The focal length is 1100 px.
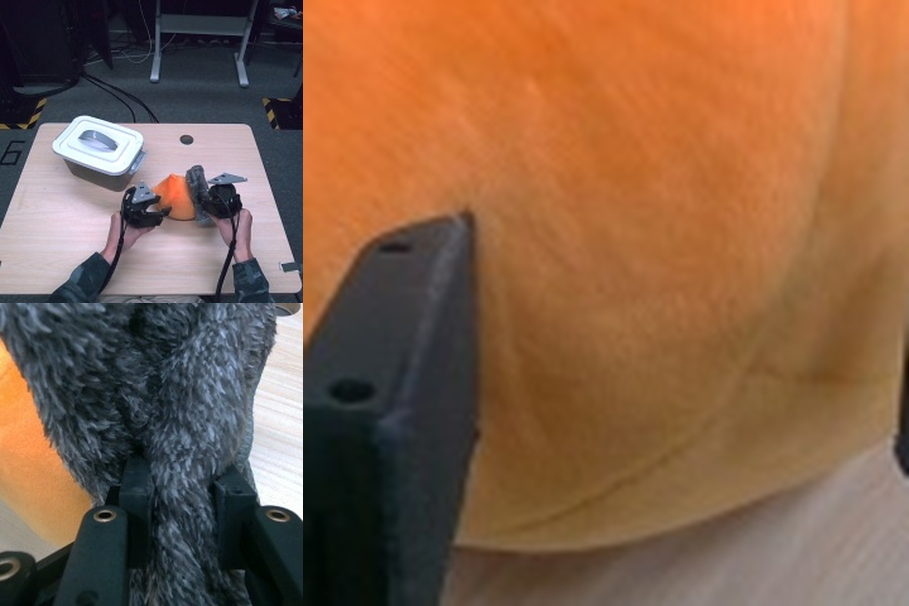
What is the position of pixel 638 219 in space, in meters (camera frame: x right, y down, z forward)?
(0.004, -0.010, 0.124)

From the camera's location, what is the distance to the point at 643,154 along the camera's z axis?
0.12 meters

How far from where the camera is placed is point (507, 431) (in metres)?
0.12

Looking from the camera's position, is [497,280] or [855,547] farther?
[855,547]

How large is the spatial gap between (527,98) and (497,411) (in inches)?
1.33

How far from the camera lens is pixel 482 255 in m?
0.11

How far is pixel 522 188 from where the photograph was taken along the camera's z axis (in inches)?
4.26

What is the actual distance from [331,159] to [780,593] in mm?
102

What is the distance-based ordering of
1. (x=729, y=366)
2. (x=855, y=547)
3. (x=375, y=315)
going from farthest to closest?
(x=855, y=547) → (x=729, y=366) → (x=375, y=315)

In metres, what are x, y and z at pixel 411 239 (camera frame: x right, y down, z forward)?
(-0.018, -0.006, 0.099)

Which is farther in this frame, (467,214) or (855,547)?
(855,547)

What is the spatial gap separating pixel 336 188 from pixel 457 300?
0.02 meters

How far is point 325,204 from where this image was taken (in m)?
0.11

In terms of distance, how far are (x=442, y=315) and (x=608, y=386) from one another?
30mm

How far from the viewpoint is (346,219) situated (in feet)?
0.37

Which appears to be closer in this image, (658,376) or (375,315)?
(375,315)

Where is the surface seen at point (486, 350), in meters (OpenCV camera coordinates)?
(-0.012, 0.005, 0.116)

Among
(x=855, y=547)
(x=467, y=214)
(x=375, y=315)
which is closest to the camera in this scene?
(x=375, y=315)

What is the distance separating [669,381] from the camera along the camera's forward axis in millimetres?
130

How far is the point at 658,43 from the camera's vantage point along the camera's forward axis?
118 millimetres

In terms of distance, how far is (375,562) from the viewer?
75 mm

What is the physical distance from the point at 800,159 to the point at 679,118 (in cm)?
1.4
